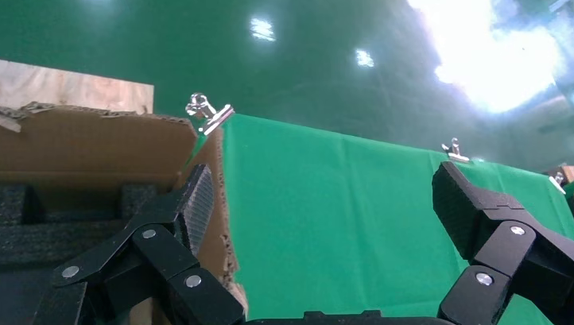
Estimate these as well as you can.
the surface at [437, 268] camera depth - 719 mm.
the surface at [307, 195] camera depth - 625 mm.
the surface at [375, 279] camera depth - 640 mm.
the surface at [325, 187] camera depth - 647 mm.
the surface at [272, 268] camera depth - 559 mm.
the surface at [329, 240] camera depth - 619 mm.
